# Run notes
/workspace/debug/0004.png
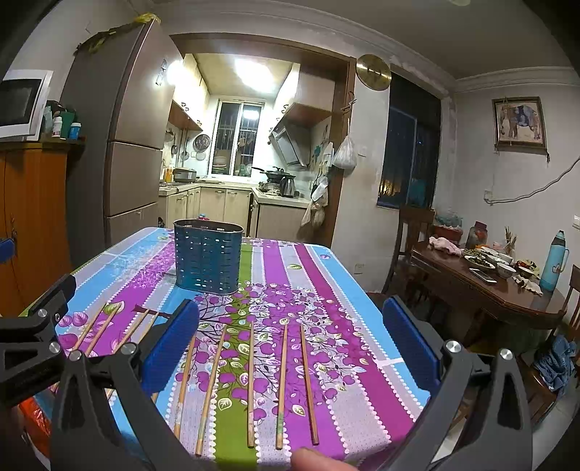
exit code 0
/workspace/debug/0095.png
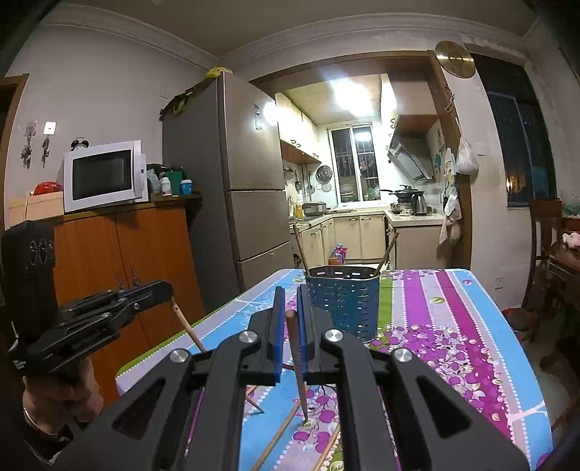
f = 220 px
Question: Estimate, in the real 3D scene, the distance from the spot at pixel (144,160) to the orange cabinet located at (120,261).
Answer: 0.49 meters

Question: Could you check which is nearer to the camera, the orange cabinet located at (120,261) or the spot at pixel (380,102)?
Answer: the orange cabinet located at (120,261)

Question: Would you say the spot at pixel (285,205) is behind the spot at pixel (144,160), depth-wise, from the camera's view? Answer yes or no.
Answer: yes

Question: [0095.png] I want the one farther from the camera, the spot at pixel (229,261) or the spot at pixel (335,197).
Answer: the spot at pixel (335,197)

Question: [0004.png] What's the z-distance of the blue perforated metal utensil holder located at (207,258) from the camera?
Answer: 0.43 meters

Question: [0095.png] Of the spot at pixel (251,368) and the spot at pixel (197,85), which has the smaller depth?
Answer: the spot at pixel (251,368)

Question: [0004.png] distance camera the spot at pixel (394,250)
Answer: 1.93 meters

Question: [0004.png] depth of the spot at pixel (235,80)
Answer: 2.49 meters

